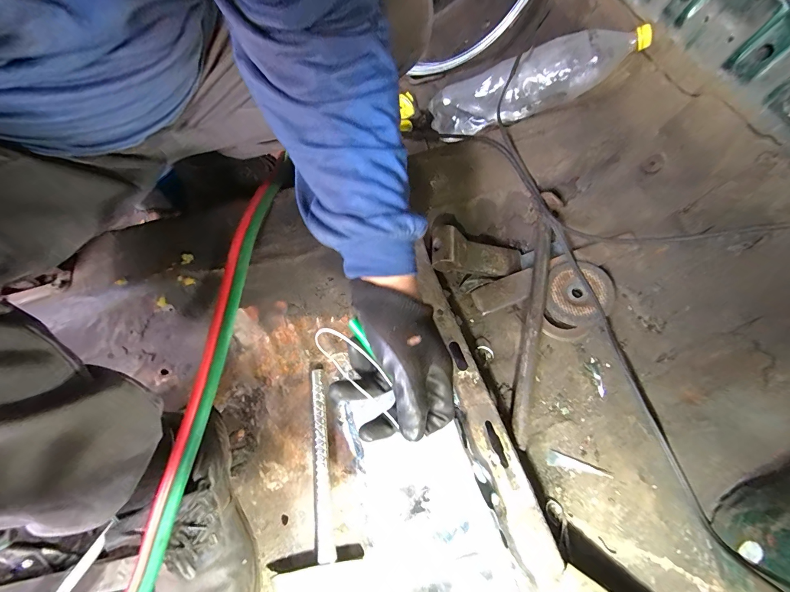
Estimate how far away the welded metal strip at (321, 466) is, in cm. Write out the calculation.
Edges: (314, 369), (326, 564)
Real span ≈ 28.9 cm
Apparent span = sqrt((326 - 314)^2 + (564 - 369)^2) = 195 px
Focal length ≈ 340 px
Distance = focal length * real span / apparent span = 340 * 28.9 / 195 = 50.4 cm
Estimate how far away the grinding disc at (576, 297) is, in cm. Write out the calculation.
Edges: (547, 293), (615, 293)
Real span ≈ 9.8 cm
Apparent span = 615 - 547 = 68 px
Distance = focal length * real span / apparent span = 340 * 9.8 / 68 = 49.0 cm
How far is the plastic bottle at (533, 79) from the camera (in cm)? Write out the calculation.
Edges: (431, 127), (653, 32)
Real span ≈ 40.0 cm
Apparent span = sqrt((653 - 431)^2 + (127 - 32)^2) = 241 px
Distance = focal length * real span / apparent span = 340 * 40.0 / 241 = 56.4 cm
